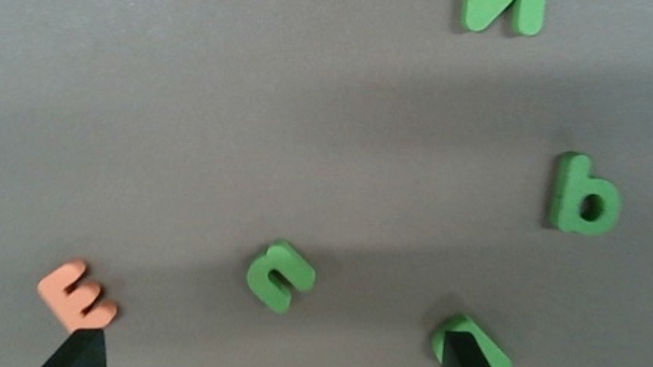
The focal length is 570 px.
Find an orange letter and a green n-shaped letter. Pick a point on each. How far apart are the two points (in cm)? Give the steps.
Orange letter: at (77, 296), depth ≈ 24.3 cm
Green n-shaped letter: at (260, 279), depth ≈ 24.0 cm
Difference in the image plane ≈ 7.9 cm
Depth difference = 24.3 - 24.0 = 0.3 cm
Total distance = sqrt(difference in the image plane^2 + depth difference^2) = sqrt(7.9^2 + 0.3^2) = 7.9 cm
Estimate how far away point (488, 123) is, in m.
0.233
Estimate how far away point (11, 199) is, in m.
0.242
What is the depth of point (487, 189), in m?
0.238
